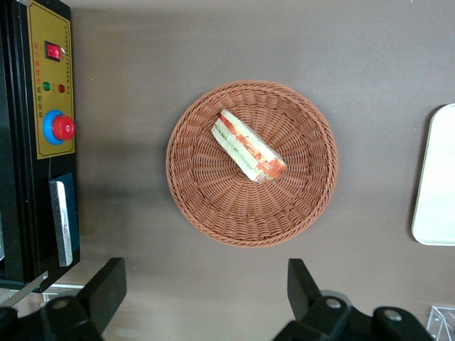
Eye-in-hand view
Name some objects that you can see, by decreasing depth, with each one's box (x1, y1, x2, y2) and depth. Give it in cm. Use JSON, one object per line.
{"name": "brown wicker basket", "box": [166, 81, 338, 247], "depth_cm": 53.6}
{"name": "white plastic tray", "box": [412, 104, 455, 246], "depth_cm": 52.7}
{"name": "black control box", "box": [0, 0, 80, 292], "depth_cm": 43.7}
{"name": "wrapped sandwich", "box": [212, 109, 287, 183], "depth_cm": 39.6}

